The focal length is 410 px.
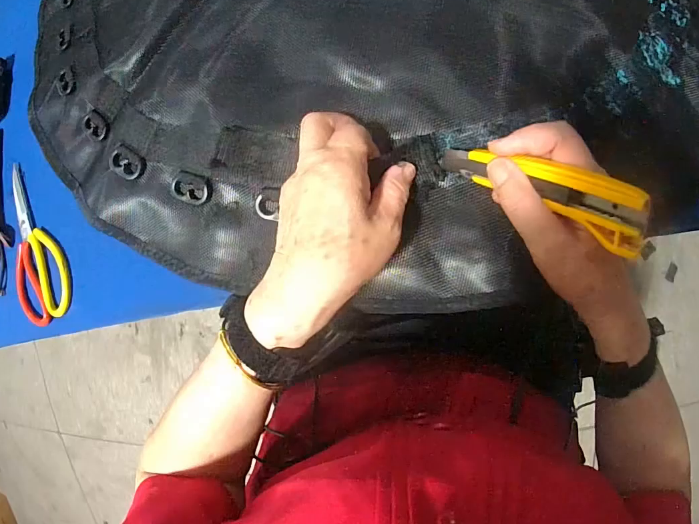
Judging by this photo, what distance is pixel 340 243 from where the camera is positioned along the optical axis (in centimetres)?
24.3

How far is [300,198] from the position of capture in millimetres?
254

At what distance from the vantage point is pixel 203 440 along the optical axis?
0.886 feet

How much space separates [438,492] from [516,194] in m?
0.17

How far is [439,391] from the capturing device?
35.8 cm

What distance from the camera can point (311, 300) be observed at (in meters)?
0.25

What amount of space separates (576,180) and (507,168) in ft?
0.15

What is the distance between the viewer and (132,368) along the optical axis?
4.048 feet

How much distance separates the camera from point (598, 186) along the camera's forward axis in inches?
7.52

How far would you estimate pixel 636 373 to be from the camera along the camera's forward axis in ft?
0.80

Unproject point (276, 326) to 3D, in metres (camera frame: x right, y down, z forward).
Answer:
(-0.045, 0.039, 0.249)

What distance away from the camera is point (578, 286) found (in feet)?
0.75

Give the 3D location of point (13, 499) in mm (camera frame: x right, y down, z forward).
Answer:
(-2023, 1365, 1506)

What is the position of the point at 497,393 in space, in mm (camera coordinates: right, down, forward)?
(139, 121, 351)

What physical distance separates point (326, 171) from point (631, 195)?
17.7cm
